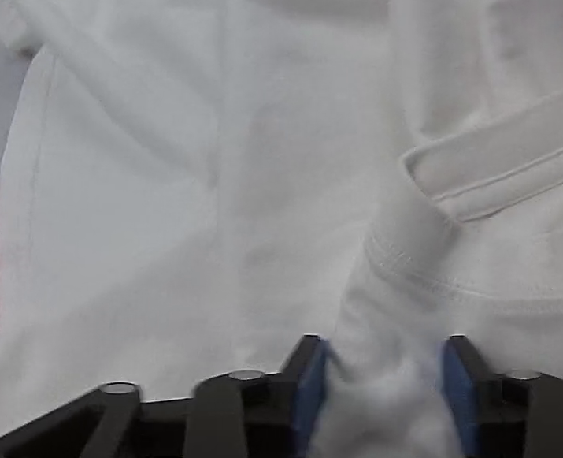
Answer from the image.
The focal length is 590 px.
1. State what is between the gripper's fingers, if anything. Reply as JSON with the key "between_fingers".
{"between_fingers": "bunched white fabric"}
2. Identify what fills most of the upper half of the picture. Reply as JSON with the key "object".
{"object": "white garment"}
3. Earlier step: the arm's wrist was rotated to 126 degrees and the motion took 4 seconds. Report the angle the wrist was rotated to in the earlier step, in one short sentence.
The wrist was rotated to 126 degrees.
4. Measure the white T-shirt at <245, 96> to point <155, 162>, straight line.
approx. 5 centimeters
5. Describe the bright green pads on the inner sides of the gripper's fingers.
The pads are blue, not green.
6. Between the white T-shirt at <245, 96> and point <235, 391>, which is at greater depth?
the white T-shirt at <245, 96>
7. Tell me how far into the scene point <262, 167> sits, measured from the camera.
approx. 18 centimeters
